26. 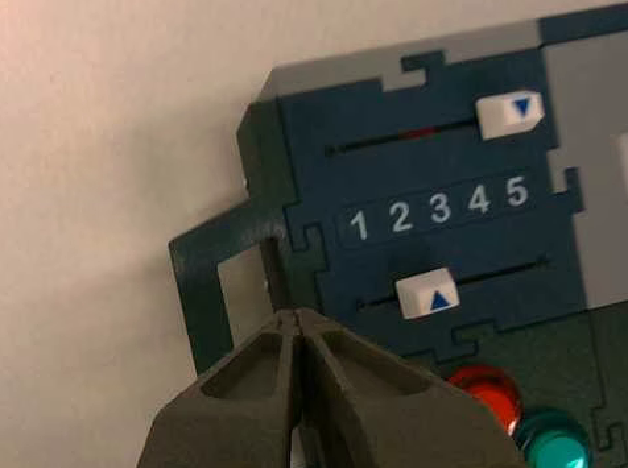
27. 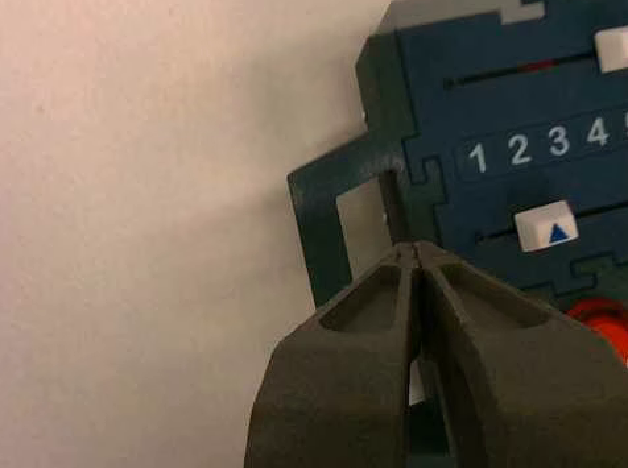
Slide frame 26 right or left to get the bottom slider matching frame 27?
right
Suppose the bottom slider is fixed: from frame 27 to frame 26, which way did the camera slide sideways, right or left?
right
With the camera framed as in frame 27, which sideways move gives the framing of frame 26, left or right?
right
